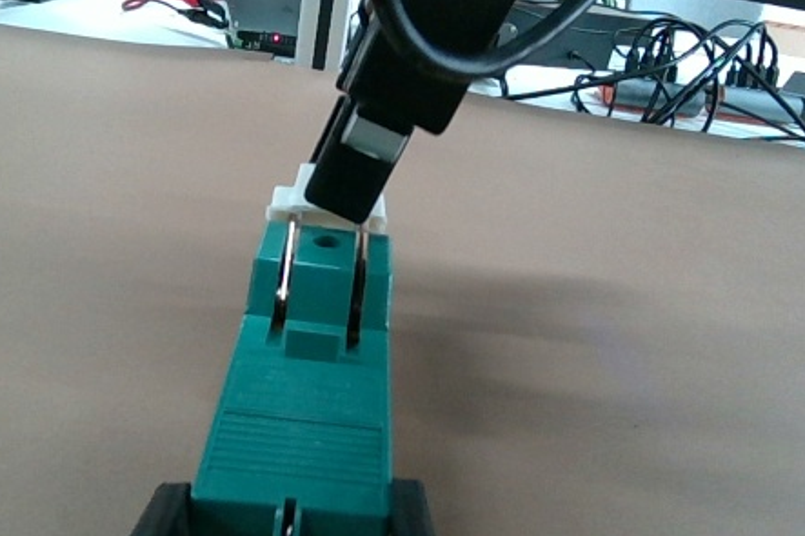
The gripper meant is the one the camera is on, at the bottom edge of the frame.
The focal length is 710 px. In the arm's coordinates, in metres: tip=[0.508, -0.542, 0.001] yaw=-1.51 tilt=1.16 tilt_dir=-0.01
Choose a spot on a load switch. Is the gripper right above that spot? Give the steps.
Load switch: at (302, 393)
Where the gripper would land: (290, 521)
Gap right in the picture: about -0.001 m
Gap up in the picture: about 0.021 m
Picture right, in the arm's axes = (cos(yaw), sin(yaw)) = (cos(-1.51), sin(-1.51)) = (0.061, -0.998)
Picture up, in the arm's axes = (-sin(yaw), cos(yaw)) = (0.998, 0.061)
Move = gap right * picture right + gap up * picture up = -0.001 * (0.061, -0.998) + 0.021 * (0.998, 0.061) = (0.021, 0.002) m
New position = tip + move = (0.508, -0.542) + (0.021, 0.002) = (0.529, -0.540) m
Distance to move = sqrt(0.021^2 + 0.002^2) = 0.021 m
Lined up (within 0.02 m)? 0.021 >= 0.02, so no
